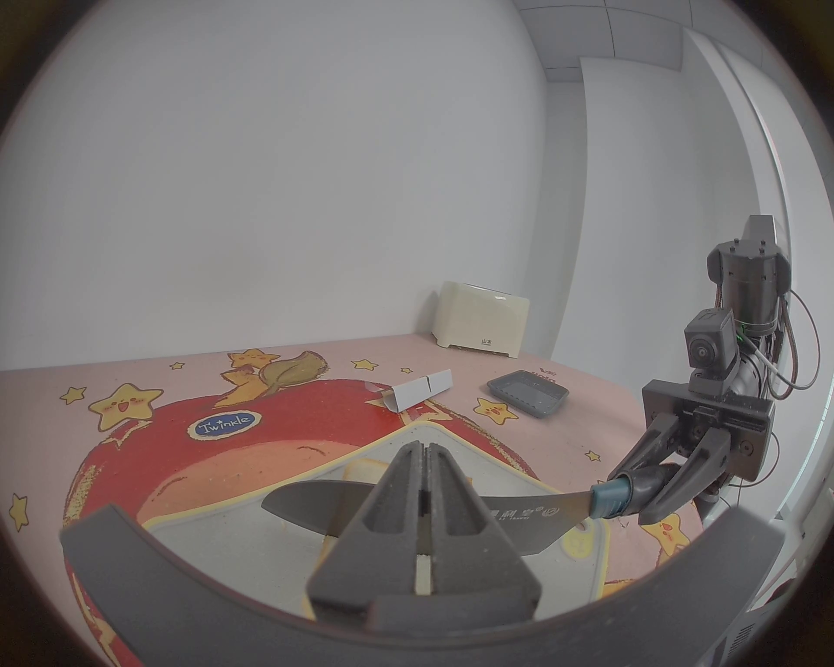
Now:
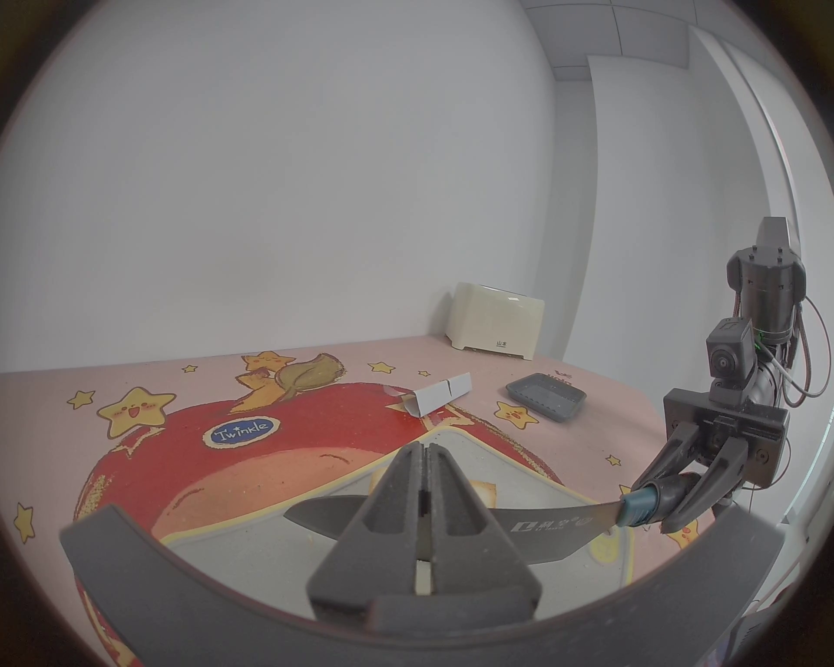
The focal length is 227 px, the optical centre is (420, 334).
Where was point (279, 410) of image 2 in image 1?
[261, 405]
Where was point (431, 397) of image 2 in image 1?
[410, 393]
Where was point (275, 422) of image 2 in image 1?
[257, 416]
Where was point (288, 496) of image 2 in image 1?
[265, 484]
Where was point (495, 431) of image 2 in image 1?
[473, 426]
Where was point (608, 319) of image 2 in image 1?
[595, 318]
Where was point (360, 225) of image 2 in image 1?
[345, 225]
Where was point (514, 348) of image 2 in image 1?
[499, 346]
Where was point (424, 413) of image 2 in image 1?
[402, 408]
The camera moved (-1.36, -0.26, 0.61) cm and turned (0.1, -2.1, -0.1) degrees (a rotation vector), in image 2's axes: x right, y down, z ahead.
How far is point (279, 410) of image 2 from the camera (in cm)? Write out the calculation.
Same point in image 1: (261, 405)
Lens distortion: too large to triangulate
Depth ≈ 17.3 cm
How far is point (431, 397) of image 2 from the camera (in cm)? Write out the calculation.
Same point in image 1: (410, 393)
Lens distortion: small
With the camera's turn undone = (410, 393) rotated by (-0.1, 2.1, 0.1) degrees = (418, 393)
Shift in x = 418 - 431 = -13 px
Pixels from centre = 418 - 420 = -2 px
Depth = (focal length * move right - pixels from centre * move ahead) / shift = (227 * (-1.36) - (-2) * 0.61) / (-13) = (-308.72 - (-1.22)) / (-13) = -307.5 / (-13) = 23.7 cm
